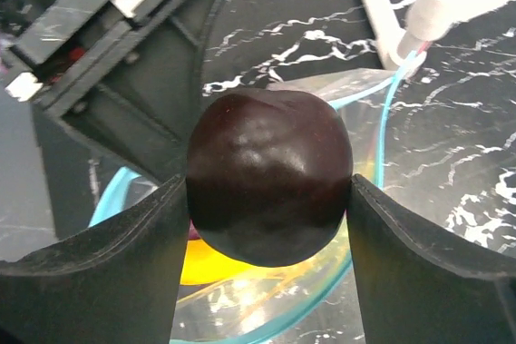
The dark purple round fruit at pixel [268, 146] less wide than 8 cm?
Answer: Yes.
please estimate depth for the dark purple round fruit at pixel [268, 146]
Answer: That's 12.3 cm.
